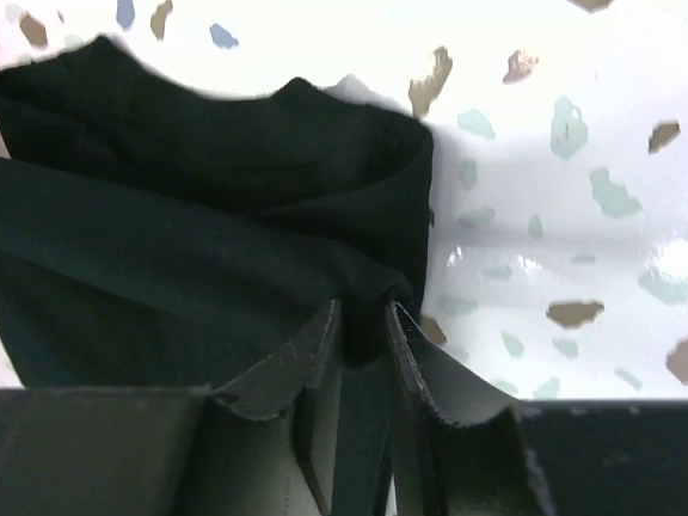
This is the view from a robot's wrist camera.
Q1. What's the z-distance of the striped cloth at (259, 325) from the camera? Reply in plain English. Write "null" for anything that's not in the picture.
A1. null

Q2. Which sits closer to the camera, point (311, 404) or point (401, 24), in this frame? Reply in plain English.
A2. Point (311, 404) is closer.

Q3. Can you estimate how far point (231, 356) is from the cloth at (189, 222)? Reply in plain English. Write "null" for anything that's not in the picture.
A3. Roughly 8.7 centimetres.

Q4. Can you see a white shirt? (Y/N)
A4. N

